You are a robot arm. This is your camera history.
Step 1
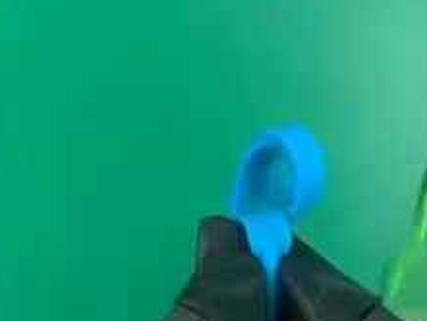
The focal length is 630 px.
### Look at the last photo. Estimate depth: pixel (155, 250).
around 20.7 cm

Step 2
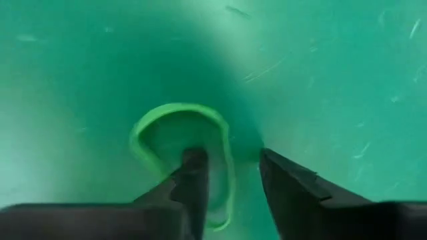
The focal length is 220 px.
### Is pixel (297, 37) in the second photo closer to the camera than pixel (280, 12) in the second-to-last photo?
yes

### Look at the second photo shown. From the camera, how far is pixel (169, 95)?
around 9.2 cm

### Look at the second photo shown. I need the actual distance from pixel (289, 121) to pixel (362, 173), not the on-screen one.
around 5.8 cm

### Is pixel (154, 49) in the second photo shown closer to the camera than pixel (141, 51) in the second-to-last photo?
yes

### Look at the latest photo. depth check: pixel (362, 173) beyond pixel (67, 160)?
yes

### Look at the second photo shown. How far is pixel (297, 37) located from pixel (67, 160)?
around 11.4 cm

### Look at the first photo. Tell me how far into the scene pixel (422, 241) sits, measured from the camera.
around 19.7 cm

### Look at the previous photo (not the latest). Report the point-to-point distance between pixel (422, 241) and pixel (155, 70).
around 10.3 cm

